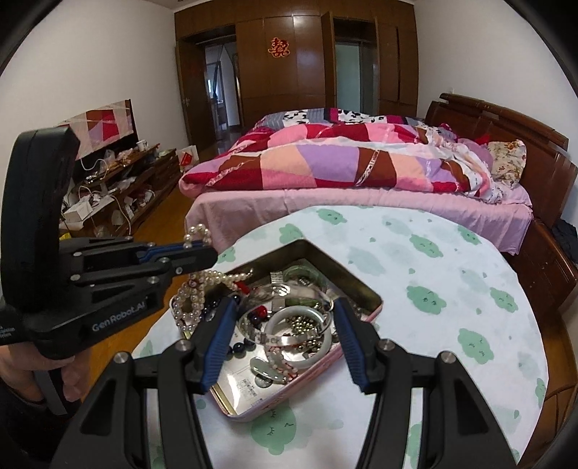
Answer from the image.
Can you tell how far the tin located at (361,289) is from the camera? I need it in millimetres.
That's 247 mm.
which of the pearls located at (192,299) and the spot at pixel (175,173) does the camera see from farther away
The spot at pixel (175,173) sits farther back.
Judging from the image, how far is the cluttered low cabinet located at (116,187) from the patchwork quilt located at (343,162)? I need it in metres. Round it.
1.62 m or so.
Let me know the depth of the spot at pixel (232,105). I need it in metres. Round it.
Estimated at 3.94 m.
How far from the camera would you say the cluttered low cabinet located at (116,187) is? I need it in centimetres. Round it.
The camera is 132 cm from the cluttered low cabinet located at (116,187).
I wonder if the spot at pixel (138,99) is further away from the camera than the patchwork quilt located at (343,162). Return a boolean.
true
